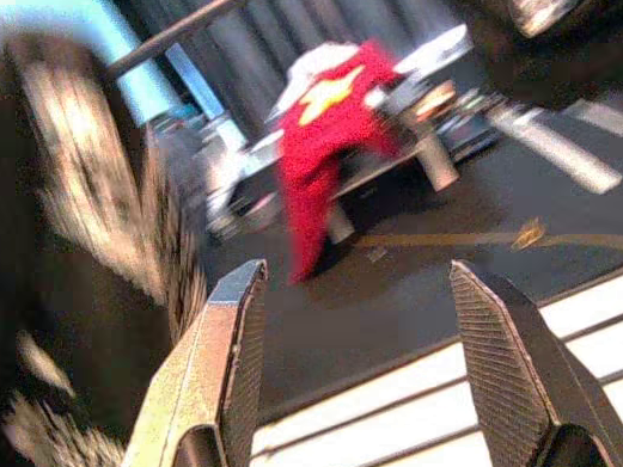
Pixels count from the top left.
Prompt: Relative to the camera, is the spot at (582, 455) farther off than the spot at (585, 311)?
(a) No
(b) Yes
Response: a

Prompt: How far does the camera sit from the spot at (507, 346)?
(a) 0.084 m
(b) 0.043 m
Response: a

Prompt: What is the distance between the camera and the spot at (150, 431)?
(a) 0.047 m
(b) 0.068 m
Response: b

